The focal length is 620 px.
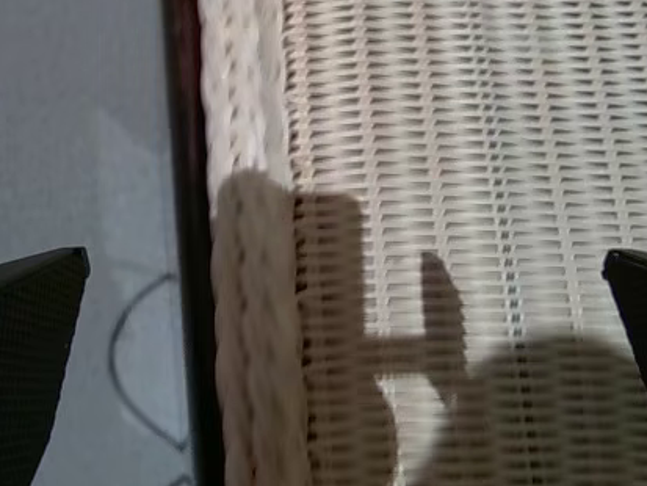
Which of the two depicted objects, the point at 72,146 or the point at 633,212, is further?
the point at 72,146

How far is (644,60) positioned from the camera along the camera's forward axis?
26.7 centimetres

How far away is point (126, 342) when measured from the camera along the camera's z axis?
1.829 ft

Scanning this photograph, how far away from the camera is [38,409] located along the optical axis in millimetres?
90

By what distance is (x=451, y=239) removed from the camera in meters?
0.24

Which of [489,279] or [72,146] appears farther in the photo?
[72,146]

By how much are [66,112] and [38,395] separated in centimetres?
55.5

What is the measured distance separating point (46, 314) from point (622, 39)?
0.26 meters

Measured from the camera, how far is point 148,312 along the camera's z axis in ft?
1.84

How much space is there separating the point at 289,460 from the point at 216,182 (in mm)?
81

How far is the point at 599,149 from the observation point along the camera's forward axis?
258mm

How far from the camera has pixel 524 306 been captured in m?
0.24

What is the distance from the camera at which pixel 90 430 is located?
0.55 m

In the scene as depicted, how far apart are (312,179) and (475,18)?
0.10m

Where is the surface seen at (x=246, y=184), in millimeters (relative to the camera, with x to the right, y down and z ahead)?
(-22, -17, 175)

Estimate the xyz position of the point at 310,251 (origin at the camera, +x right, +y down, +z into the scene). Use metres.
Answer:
(-0.005, 0.003, 0.230)

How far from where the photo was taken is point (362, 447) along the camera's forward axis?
0.731ft

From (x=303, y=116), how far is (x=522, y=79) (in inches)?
3.71

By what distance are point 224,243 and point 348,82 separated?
0.10m

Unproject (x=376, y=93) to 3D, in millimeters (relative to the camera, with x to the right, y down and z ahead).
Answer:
(21, -59, 239)
